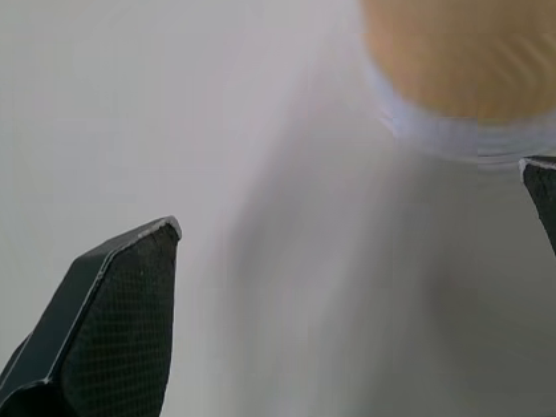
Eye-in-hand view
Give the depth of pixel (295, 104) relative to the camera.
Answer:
0.164 m.
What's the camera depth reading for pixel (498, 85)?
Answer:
0.108 m.
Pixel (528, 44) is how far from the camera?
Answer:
0.099 m.
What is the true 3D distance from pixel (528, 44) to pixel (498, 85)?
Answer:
0.011 m.
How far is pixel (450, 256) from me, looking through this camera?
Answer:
0.131 m.
